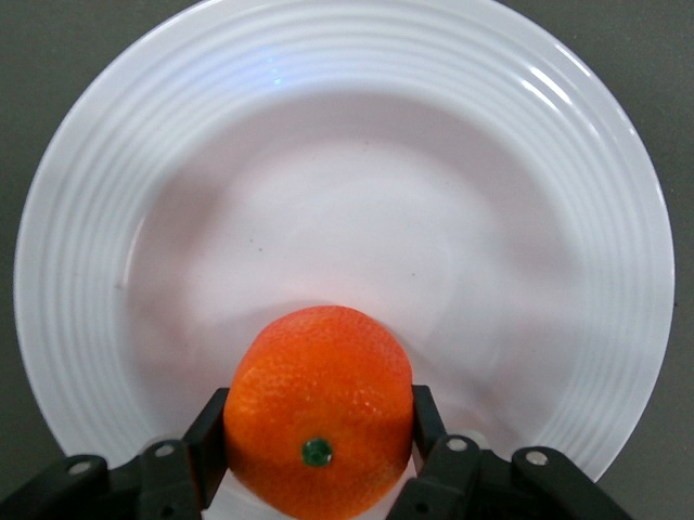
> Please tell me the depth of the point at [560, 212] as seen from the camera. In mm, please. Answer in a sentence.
The distance from the camera to the point at [560, 212] is 148 mm.
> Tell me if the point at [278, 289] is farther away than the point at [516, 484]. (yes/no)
yes
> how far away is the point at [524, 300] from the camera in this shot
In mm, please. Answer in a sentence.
From the lens, the point at [524, 300] is about 162 mm away.
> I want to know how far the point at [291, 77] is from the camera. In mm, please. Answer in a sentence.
The image puts the point at [291, 77] at a depth of 130 mm.
